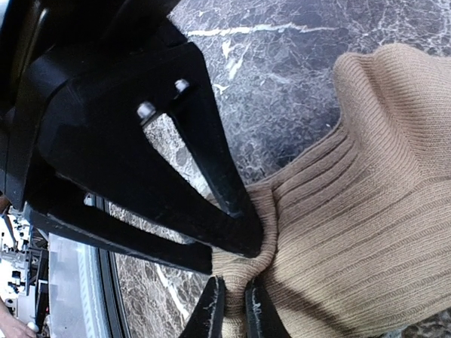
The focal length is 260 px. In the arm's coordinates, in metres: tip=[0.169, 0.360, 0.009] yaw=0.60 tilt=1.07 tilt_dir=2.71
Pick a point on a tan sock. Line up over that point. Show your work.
Tan sock: pixel (378, 206)
Going straight down, the gripper lands at: (249, 286)
Error right in the picture ≈ 0.057 m
Error up in the picture ≈ 0.024 m
Picture right, in the arm's axes = (cos(yaw), sin(yaw)) = (cos(0.60), sin(0.60)) = (0.825, 0.565)
Picture up, in the arm's axes = (-sin(yaw), cos(yaw)) = (-0.565, 0.825)
Move = error right × picture right + error up × picture up = 0.057 × (0.825, 0.565) + 0.024 × (-0.565, 0.825) = (0.033, 0.052) m
Goal = tip + move = (0.169, 0.360) + (0.033, 0.052) = (0.202, 0.412) m
Distance to move = √(0.033² + 0.052²) = 0.062 m
Lined up before the move (within 0.02 m)? 0.062 ≥ 0.02, so no
